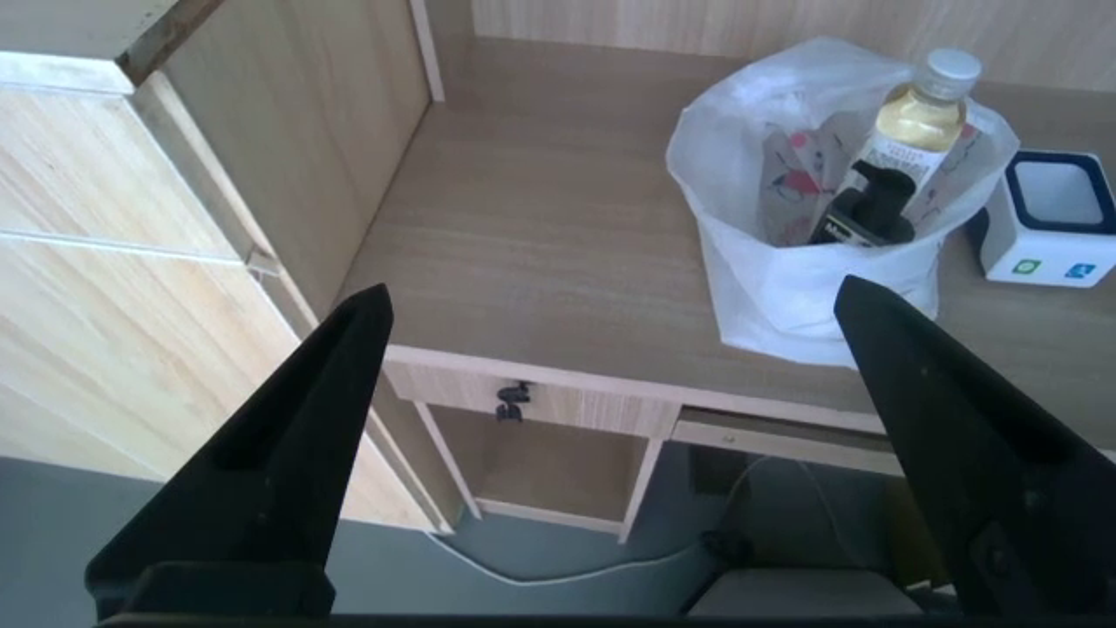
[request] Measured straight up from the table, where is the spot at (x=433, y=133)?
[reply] 0 mm
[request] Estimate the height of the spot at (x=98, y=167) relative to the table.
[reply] 183 mm
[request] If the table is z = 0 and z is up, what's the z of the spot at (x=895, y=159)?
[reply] 107 mm
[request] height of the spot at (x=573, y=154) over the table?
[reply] 0 mm
